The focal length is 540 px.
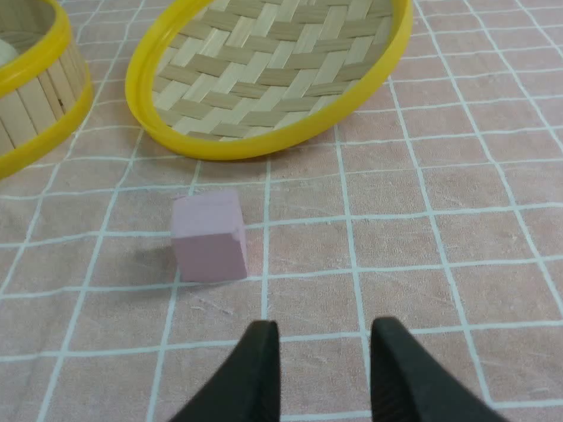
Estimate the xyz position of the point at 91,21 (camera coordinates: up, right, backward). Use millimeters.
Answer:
(206, -206, -598)

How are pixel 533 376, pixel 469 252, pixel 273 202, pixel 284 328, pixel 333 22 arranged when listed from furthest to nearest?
pixel 333 22 > pixel 273 202 > pixel 469 252 > pixel 284 328 > pixel 533 376

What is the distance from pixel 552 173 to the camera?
1.102 ft

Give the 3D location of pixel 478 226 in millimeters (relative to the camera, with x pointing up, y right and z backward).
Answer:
(-9, 113, -306)

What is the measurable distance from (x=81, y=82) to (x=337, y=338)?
308 millimetres

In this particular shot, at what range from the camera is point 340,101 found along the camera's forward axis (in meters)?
0.348

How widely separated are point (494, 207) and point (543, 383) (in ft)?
0.382

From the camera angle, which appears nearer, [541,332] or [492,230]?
[541,332]

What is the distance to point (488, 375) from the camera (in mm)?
237

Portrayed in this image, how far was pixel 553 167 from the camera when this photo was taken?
34.0cm

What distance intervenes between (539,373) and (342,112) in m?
0.195

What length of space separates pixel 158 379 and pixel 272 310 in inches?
2.52

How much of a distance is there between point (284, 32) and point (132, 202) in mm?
199

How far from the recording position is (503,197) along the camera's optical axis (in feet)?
1.060

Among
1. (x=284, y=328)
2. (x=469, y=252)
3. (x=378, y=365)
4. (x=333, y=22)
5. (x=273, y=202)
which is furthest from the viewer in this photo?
(x=333, y=22)

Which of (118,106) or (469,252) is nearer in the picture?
(469,252)

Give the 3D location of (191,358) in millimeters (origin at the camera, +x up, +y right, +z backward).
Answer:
(-71, -43, -260)

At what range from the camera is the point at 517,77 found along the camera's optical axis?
1.411ft

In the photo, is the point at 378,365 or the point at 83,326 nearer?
the point at 378,365

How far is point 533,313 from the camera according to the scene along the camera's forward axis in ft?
0.849

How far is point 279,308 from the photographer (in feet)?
0.907

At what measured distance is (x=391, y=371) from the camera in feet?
0.303

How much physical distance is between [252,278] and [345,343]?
6.5cm
